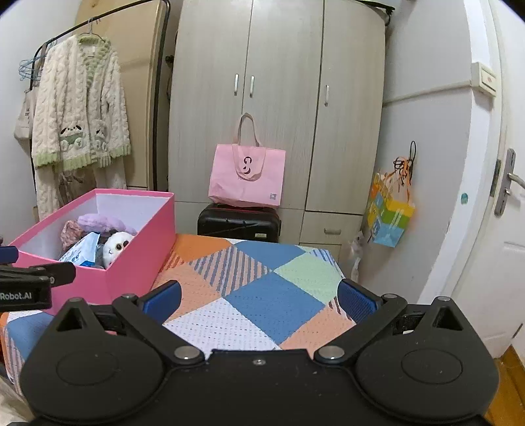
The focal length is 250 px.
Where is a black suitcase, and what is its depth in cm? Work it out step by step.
Pixel: (239, 223)
Edges: (198, 218), (281, 226)
Size in pixels = sqrt((281 - 198)^2 + (226 - 218)^2) = 83 px
Actual size ≈ 35.7 cm
Depth = focal length * actual size / size in pixels = 250 * 35.7 / 83 = 107.5 cm
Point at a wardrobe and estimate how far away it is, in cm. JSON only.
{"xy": [279, 98], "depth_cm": 101.8}
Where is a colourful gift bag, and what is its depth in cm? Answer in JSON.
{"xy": [390, 213], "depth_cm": 80.1}
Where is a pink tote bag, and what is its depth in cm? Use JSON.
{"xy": [248, 177], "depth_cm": 104.3}
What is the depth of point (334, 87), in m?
0.99
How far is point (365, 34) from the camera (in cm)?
86.6
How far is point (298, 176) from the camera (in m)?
1.17
